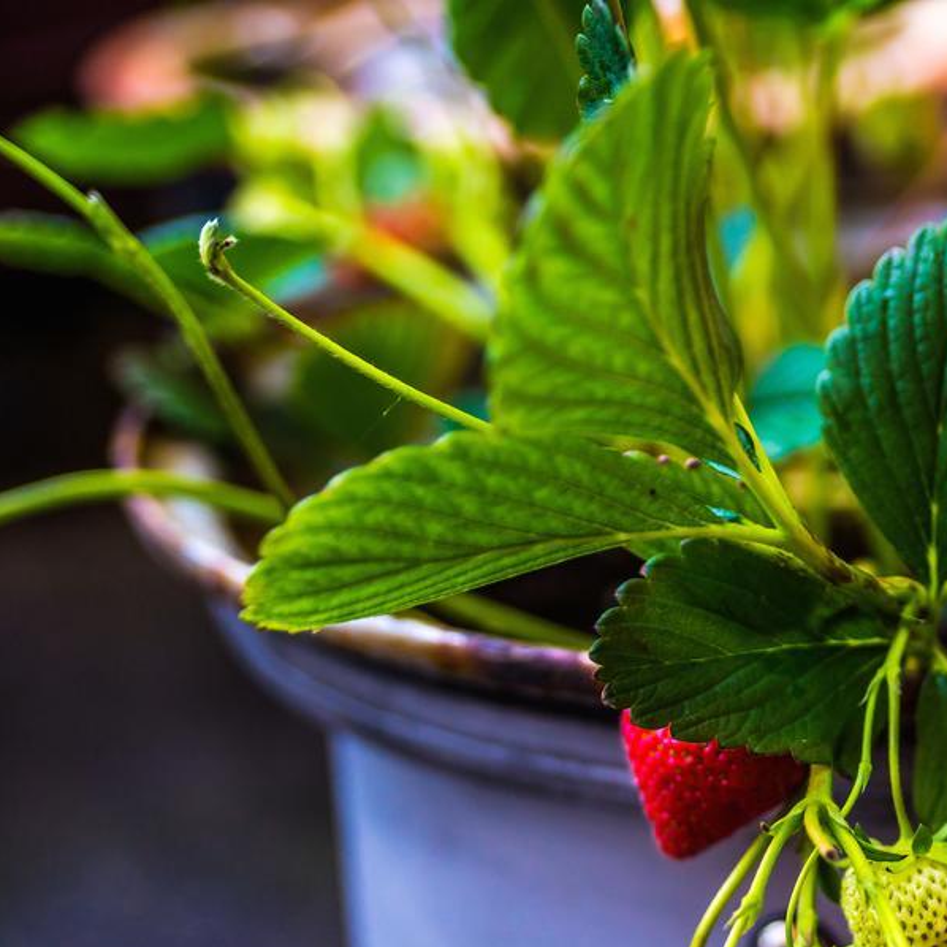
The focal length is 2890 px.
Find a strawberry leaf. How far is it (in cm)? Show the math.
Pixel: (471, 521)
Edge pixels: (255, 566), (734, 482)
Span in the image = √((734 − 255)² + (566 − 482)²) = 486 px
True span ≈ 8.0 cm
Depth = focal length × true span ÷ span in the image = 2890 × 8.0 ÷ 486 = 47.6 cm
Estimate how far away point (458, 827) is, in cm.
66.6
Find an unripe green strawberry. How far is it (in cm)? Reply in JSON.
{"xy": [920, 916], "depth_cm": 49.7}
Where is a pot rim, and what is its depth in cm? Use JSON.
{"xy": [572, 667], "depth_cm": 57.6}
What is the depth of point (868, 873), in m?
0.491
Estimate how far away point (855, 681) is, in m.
0.527
